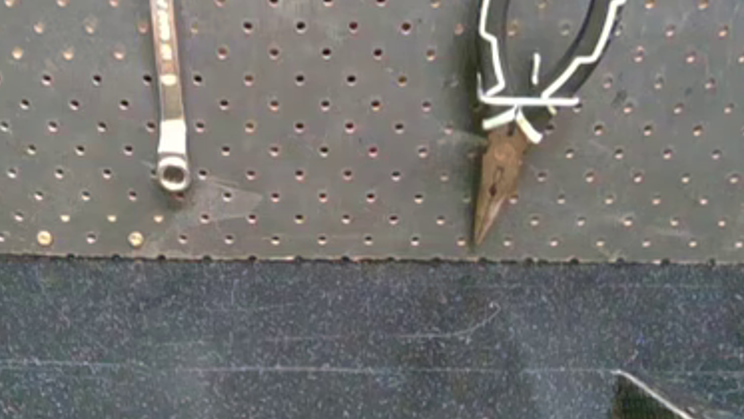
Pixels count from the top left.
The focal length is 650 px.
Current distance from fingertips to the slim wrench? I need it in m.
0.245 metres
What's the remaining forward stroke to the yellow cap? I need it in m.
not in this picture
